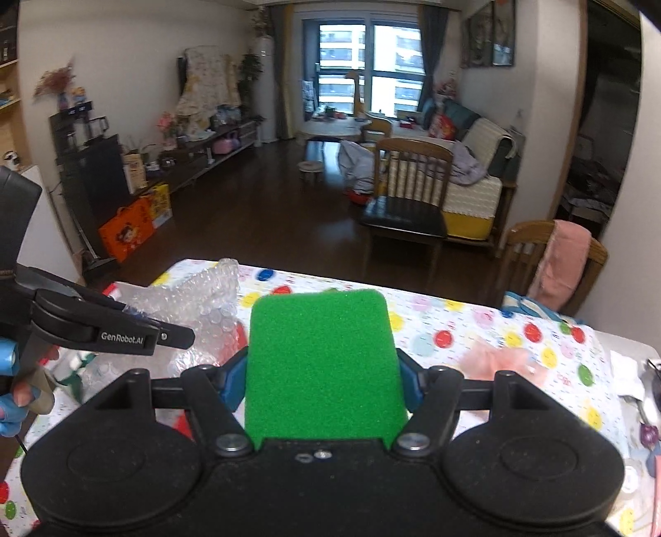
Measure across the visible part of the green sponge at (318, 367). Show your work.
Physical size ≈ 6.2 cm
Edge pixels: (247, 368), (399, 367)
Size in pixels = √((399 - 247)² + (368 - 367)²) = 152 px
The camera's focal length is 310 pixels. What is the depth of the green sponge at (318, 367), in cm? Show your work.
Distance = focal length × physical size / size in pixels = 310 × 6.2 / 152 = 12.6 cm
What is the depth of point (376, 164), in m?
1.628
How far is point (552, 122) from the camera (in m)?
1.298
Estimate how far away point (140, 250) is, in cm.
207.9
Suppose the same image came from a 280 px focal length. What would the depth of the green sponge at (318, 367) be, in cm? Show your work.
Distance = focal length × physical size / size in pixels = 280 × 6.2 / 152 = 11.4 cm
